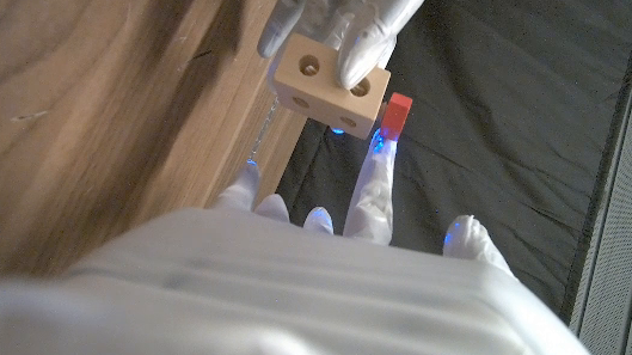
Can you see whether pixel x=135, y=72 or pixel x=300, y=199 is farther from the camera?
pixel x=300, y=199
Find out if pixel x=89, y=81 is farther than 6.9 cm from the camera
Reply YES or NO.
YES
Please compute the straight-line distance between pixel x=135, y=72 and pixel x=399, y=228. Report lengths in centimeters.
60.6
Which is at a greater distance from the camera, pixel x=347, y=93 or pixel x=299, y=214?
pixel x=299, y=214
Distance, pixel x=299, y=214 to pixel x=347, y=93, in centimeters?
51.8
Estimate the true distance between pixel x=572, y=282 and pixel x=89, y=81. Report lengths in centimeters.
98.0
